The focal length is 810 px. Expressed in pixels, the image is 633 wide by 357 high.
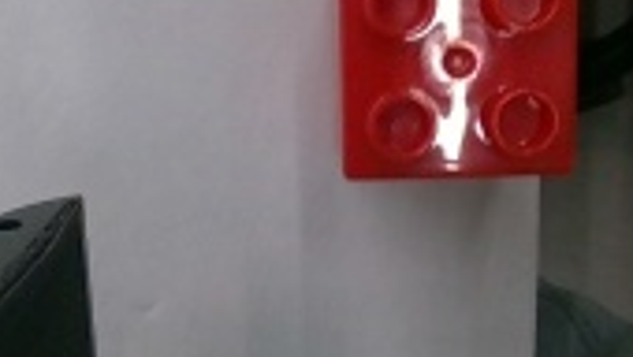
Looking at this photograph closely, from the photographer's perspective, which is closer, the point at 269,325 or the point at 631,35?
the point at 269,325

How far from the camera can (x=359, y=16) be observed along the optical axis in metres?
0.105

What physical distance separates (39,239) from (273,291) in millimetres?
77

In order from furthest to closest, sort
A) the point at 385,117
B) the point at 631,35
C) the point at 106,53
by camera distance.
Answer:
the point at 631,35 > the point at 106,53 > the point at 385,117

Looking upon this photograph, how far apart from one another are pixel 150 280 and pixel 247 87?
0.044 metres

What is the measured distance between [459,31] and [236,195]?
6.9cm

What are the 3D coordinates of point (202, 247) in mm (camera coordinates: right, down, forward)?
(-23, 14, 161)

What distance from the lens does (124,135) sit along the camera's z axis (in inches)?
6.27

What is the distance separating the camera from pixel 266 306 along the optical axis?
0.162 metres

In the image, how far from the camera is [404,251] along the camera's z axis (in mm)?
159

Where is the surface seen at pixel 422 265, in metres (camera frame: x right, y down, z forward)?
(0.021, 0.017, 0.159)

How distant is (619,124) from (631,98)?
2.0 cm

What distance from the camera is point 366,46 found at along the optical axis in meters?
0.107

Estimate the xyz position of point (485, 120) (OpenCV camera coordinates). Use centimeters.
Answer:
(2.2, -0.7, 10.5)

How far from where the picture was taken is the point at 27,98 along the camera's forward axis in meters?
0.159

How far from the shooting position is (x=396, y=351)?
16.1cm

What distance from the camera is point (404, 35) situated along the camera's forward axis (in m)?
0.104

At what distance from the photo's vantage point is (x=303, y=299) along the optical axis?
161 mm

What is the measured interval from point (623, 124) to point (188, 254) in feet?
1.710

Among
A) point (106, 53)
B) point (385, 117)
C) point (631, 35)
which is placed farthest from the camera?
point (631, 35)

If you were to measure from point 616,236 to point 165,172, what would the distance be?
53.6cm

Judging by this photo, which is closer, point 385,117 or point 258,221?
point 385,117
